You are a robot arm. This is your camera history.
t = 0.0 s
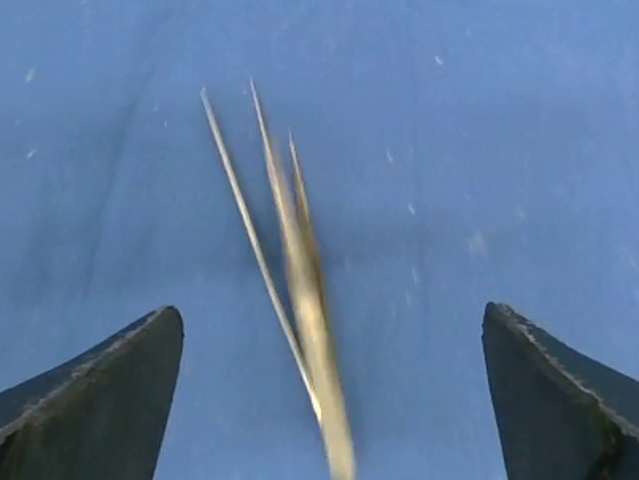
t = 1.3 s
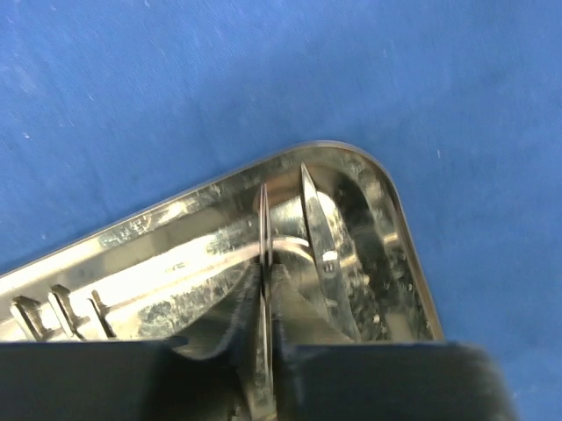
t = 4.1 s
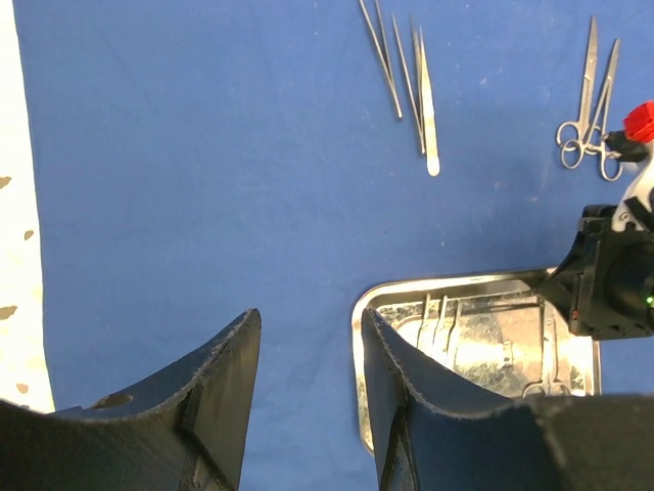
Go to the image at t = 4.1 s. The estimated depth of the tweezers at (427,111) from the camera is 36.6 cm.
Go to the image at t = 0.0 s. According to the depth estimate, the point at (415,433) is 24.1 cm from the camera.
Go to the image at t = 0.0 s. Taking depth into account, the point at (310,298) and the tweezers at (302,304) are 0.4 cm apart.
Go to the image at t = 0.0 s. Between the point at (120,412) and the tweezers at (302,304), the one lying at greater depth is the tweezers at (302,304).
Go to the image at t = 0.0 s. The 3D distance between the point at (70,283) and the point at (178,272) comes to 3.7 cm.
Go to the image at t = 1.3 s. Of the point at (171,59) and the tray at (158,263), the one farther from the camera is the tray at (158,263).
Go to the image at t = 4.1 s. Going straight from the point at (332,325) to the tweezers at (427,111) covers 21.4 cm.
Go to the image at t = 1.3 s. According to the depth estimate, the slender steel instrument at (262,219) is 14.4 cm from the camera.
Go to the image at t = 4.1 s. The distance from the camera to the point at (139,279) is 34.0 cm.
